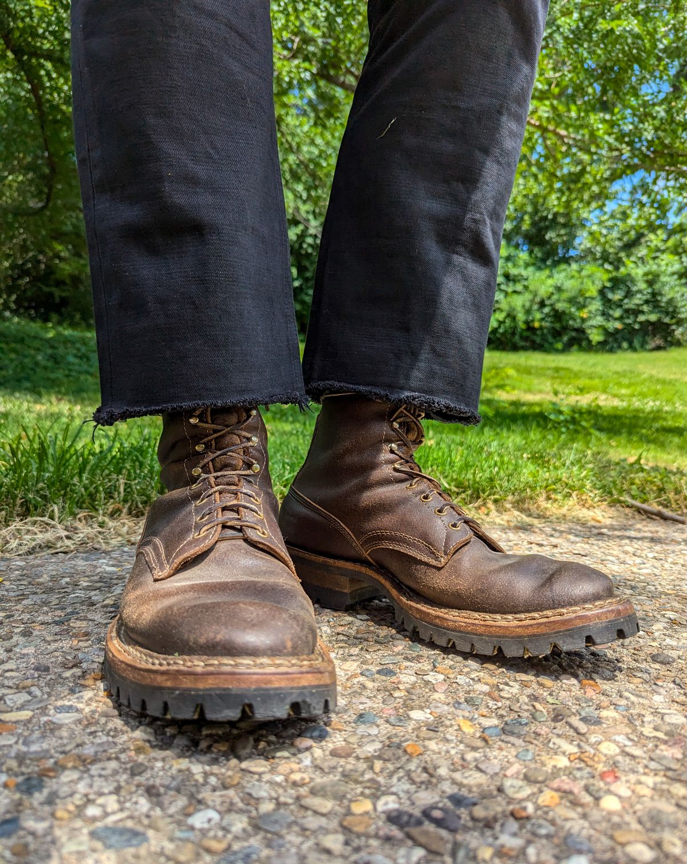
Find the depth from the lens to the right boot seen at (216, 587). 0.607m
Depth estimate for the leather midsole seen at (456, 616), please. 0.683m
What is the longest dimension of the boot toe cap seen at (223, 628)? 0.095m
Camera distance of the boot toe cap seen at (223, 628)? 0.574m
